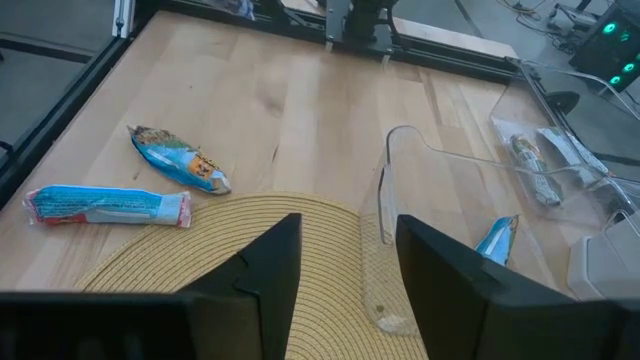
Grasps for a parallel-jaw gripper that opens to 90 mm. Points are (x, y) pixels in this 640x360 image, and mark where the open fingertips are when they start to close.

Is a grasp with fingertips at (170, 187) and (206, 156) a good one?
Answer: Yes

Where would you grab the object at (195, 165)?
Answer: [[158, 188], [208, 150]]

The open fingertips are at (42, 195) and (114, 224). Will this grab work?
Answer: No

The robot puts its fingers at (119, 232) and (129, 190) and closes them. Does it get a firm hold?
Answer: Yes

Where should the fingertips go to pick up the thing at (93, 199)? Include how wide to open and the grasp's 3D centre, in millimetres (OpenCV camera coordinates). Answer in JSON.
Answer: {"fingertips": [[85, 244], [100, 180]], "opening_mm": 70, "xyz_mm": [-206, 29, 293]}

